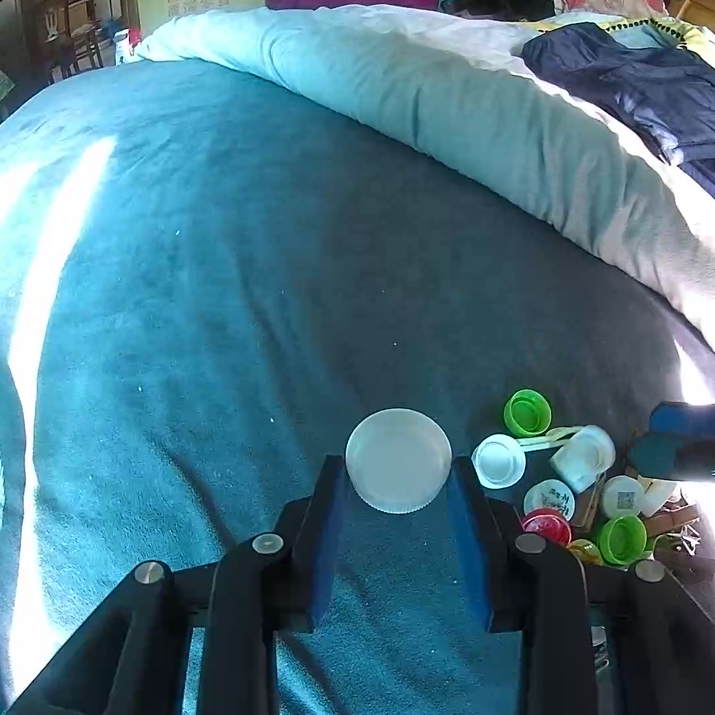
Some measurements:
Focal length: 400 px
- Grasp planning: width of the white lid @ (396,455)? Tell me briefly.
- Looks like 31 mm.
- Need depth of the white lid @ (396,455) from the camera. Tell me briefly.
- Approximately 114 mm.
